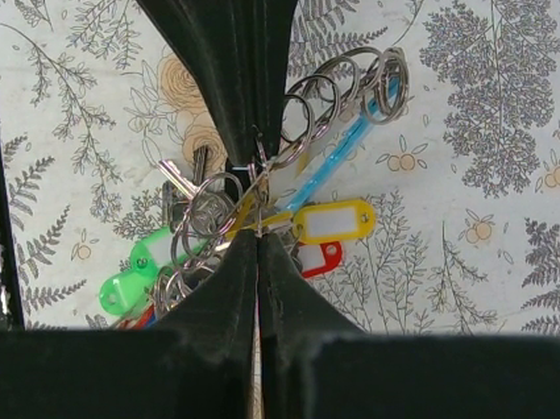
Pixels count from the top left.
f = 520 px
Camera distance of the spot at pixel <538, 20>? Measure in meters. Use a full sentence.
The distance between the lens and the spot at pixel <538, 20> is 0.313 m.

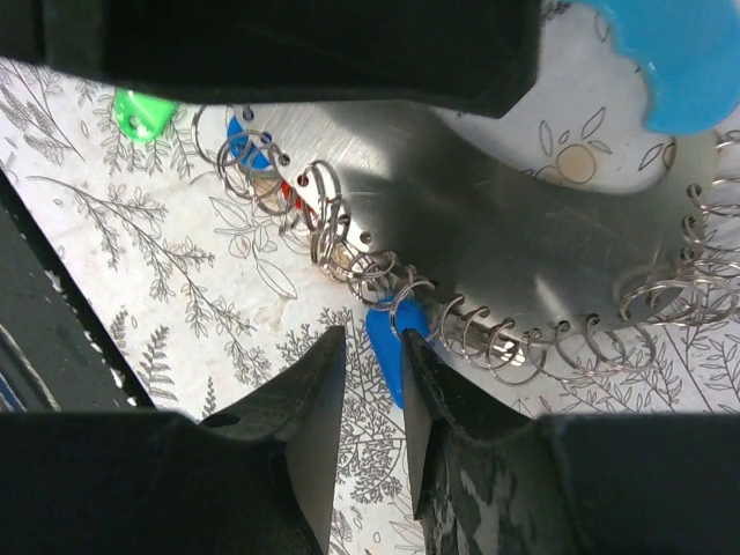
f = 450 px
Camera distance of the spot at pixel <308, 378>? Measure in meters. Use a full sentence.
The distance between the lens and the spot at pixel <308, 378> is 0.099 m.

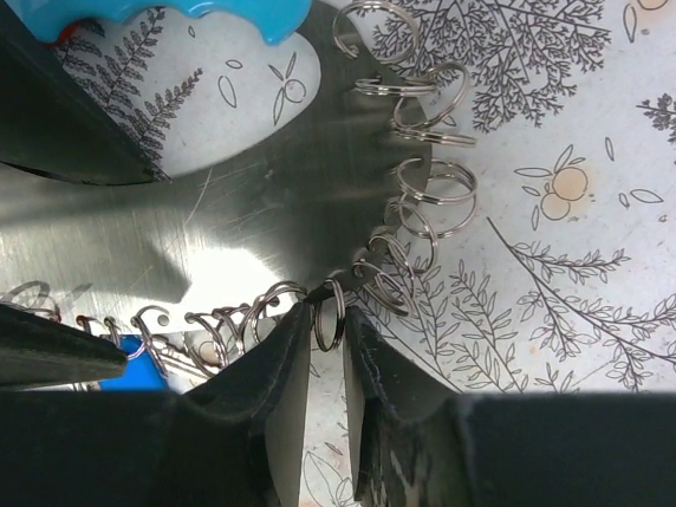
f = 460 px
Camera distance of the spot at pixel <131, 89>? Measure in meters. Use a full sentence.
The distance between the lens and the spot at pixel <131, 89> is 0.142 m.

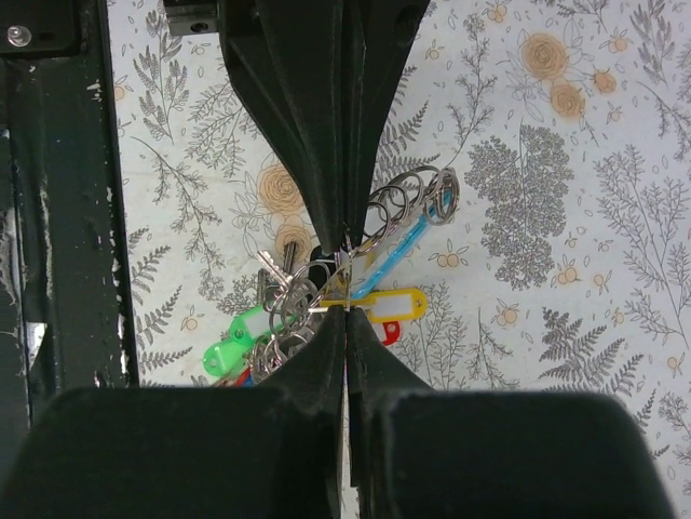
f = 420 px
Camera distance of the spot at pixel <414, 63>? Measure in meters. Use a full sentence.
The distance between the lens and the spot at pixel <414, 63> is 0.326 m.

